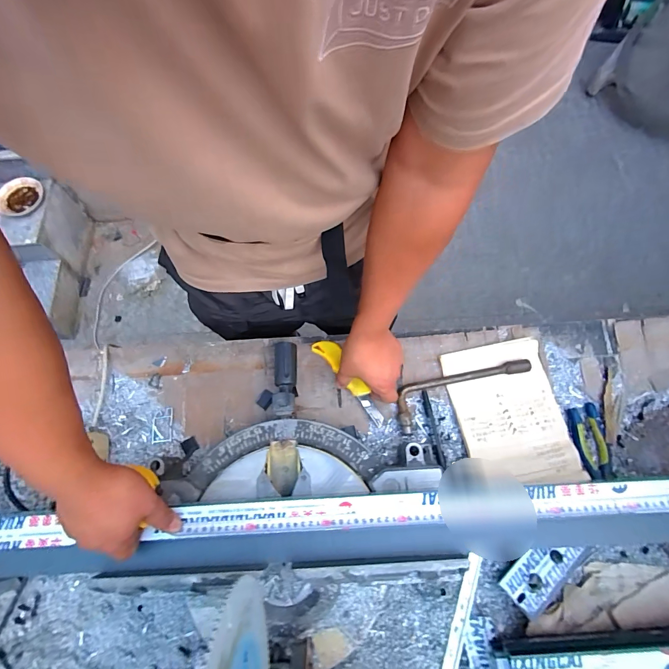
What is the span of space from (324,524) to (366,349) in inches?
9.57

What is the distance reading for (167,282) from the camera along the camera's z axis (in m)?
1.490

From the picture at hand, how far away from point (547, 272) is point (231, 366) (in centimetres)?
141.0

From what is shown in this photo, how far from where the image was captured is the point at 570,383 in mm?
643

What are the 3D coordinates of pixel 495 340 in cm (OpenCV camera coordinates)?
(30.1, 1.1, 66.1)

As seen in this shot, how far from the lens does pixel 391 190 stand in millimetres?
368

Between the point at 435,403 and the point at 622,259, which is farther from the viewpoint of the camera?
the point at 622,259

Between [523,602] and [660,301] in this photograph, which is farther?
[660,301]

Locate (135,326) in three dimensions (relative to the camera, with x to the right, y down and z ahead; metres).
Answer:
(-0.822, -0.031, 1.420)

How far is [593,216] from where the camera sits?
158.4cm

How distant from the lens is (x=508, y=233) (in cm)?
155.9

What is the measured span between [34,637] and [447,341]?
2.652 feet

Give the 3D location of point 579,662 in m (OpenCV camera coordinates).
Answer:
(0.314, 0.421, 0.447)

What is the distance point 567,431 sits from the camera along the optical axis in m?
0.602

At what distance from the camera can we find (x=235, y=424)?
0.618 metres

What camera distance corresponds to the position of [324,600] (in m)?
0.443

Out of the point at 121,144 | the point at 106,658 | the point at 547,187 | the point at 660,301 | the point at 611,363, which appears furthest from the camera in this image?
the point at 547,187

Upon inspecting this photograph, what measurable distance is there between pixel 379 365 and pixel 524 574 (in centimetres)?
38.6

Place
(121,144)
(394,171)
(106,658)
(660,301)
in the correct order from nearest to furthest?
1. (121,144)
2. (394,171)
3. (106,658)
4. (660,301)

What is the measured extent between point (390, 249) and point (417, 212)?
0.184 ft

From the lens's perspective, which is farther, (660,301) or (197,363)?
(660,301)

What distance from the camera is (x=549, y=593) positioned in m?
0.514

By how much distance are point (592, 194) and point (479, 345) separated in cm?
147.8
